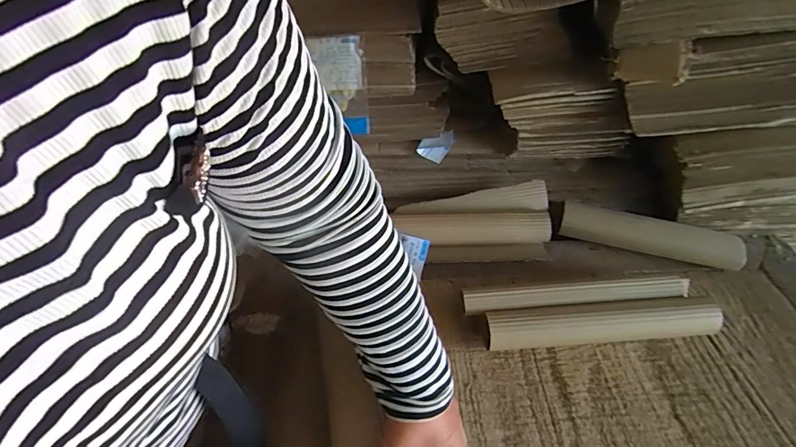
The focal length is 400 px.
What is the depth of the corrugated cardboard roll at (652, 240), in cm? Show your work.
Edge pixels: (562, 218), (747, 255)
Actual span ≈ 34.5 cm
Apparent span = √((747 - 562)² + (255 - 218)²) = 189 px
Depth = focal length · actual span / apparent span = 400 · 34.5 / 189 = 73.0 cm
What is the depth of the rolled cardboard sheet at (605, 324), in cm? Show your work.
Edge pixels: (488, 331), (723, 314)
Actual span ≈ 35.6 cm
Apparent span = √((723 - 488)² + (331 - 314)²) = 236 px
Depth = focal length · actual span / apparent span = 400 · 35.6 / 236 = 60.3 cm
